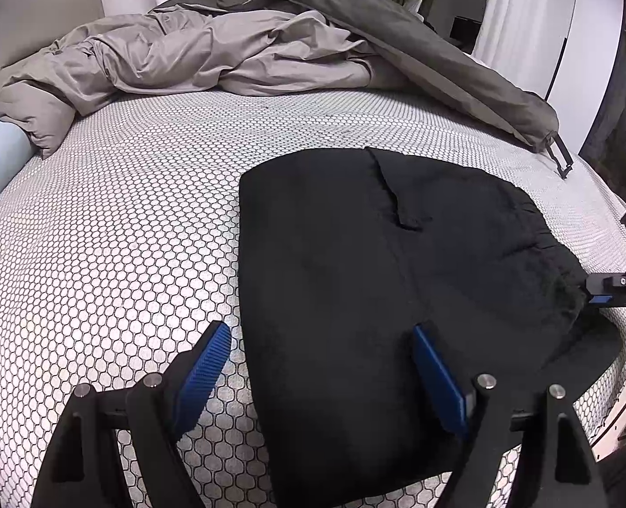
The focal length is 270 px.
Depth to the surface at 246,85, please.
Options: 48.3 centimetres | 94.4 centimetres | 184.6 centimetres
48.3 centimetres
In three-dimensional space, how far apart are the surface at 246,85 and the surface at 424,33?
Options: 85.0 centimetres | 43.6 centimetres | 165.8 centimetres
43.6 centimetres
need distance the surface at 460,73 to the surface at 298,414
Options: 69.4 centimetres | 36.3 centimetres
69.4 centimetres
